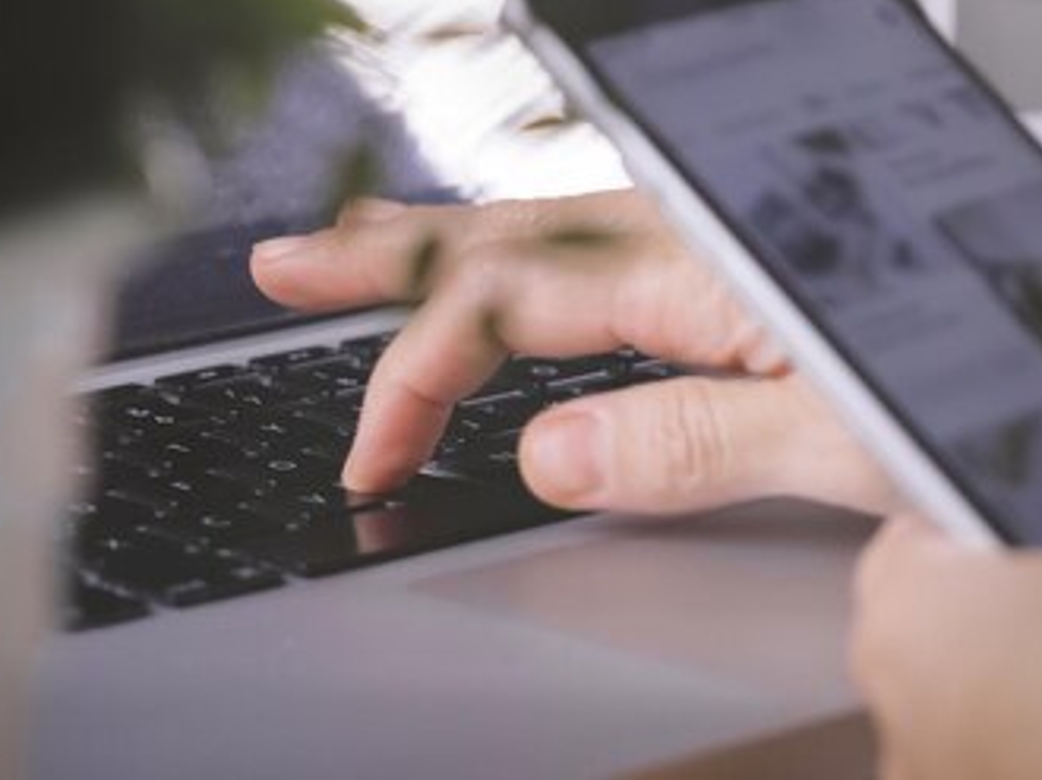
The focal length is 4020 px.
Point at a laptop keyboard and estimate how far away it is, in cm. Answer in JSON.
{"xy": [279, 478], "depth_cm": 83.5}
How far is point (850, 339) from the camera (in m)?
0.699
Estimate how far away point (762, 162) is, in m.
0.710
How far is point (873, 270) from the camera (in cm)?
71.2
